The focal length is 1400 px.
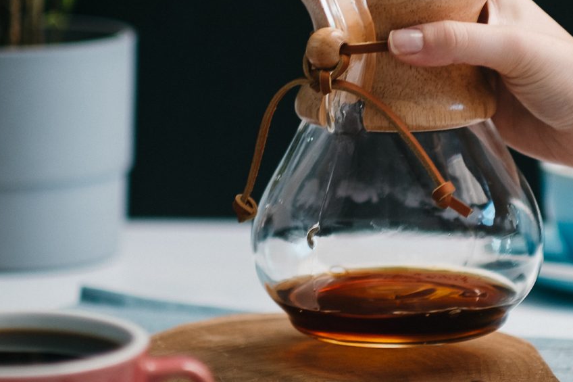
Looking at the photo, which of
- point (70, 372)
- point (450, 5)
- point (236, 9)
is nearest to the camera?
point (70, 372)

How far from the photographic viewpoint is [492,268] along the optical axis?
852mm

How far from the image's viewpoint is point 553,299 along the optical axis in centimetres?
119

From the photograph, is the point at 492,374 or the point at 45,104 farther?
the point at 45,104

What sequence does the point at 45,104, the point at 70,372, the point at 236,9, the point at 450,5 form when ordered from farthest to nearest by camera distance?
1. the point at 236,9
2. the point at 45,104
3. the point at 450,5
4. the point at 70,372

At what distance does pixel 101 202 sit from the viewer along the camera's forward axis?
1.26m

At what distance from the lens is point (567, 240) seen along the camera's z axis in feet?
3.92

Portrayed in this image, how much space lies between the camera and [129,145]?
1292 millimetres

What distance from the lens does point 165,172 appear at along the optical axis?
1.49 m

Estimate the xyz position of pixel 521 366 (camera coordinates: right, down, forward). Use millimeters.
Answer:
(146, 108, 875)

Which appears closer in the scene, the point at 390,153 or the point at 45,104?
the point at 390,153

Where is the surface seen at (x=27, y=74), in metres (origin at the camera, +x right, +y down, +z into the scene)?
(-0.22, -0.10, 1.18)

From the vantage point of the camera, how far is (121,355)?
62cm

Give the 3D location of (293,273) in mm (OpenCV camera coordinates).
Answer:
(4, 50, 860)

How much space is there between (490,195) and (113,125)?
19.3 inches

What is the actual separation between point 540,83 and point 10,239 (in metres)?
0.54

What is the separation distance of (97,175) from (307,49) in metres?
0.45

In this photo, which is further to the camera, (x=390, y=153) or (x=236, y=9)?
(x=236, y=9)

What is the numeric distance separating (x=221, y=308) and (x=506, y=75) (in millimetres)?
335

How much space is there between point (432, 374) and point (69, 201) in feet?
1.61

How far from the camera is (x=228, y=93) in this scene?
58.0 inches

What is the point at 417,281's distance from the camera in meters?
0.85

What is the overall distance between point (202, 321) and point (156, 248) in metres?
0.39
